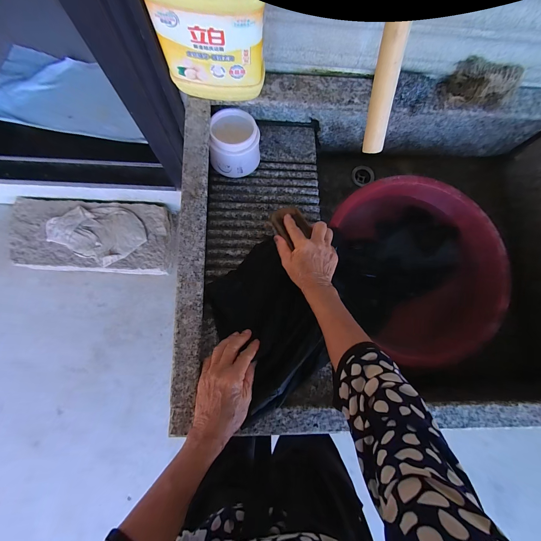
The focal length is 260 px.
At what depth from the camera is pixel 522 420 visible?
0.39 meters

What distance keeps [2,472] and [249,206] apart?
1538 mm

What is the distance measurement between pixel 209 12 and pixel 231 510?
626mm

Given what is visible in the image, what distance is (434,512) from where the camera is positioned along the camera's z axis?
7.21 inches

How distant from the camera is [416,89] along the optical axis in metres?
0.45

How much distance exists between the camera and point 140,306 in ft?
3.77

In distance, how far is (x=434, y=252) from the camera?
551mm

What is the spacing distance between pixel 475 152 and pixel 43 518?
2.02 meters

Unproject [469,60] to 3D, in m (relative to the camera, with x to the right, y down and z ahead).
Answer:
(0.331, -0.349, 0.439)

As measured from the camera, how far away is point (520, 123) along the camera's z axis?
56.9cm

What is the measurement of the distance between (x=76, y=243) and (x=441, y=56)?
47.72 inches

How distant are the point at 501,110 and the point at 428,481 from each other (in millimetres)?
607

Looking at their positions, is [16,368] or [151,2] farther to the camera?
[16,368]

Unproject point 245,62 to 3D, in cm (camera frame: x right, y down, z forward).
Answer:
(-3.5, -29.2, 37.1)

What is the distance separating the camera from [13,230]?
101.0 centimetres

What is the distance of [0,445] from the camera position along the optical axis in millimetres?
1077

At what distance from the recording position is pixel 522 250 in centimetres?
62.8

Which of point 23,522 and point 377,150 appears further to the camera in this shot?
point 23,522

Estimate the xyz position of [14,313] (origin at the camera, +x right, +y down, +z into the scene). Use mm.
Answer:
(-1078, 181, 1111)

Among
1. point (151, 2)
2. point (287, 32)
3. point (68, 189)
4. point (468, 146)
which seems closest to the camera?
point (151, 2)

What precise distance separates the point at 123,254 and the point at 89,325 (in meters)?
0.36

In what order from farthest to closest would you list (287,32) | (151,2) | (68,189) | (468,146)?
(68,189)
(468,146)
(287,32)
(151,2)

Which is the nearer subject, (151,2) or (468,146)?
(151,2)
